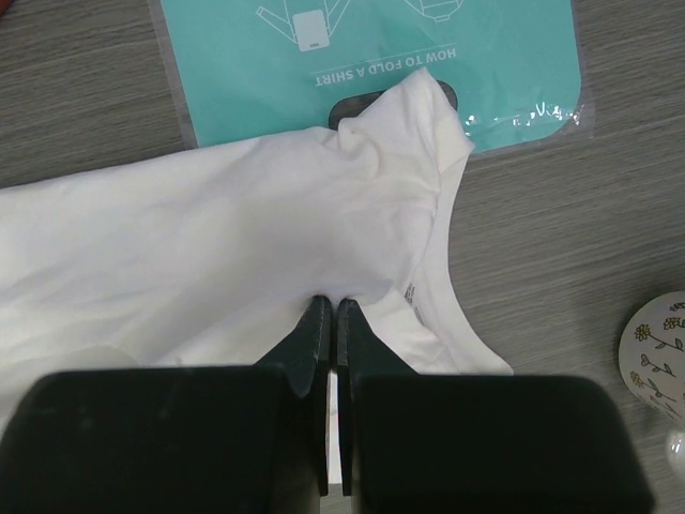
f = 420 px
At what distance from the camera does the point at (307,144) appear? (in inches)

10.0 inches

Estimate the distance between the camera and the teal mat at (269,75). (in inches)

10.2 inches

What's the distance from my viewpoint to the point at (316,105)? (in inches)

10.4 inches

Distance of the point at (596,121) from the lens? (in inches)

10.9 inches

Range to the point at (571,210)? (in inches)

11.2 inches

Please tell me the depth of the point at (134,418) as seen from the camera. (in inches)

1.3 inches

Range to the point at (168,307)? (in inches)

10.8 inches

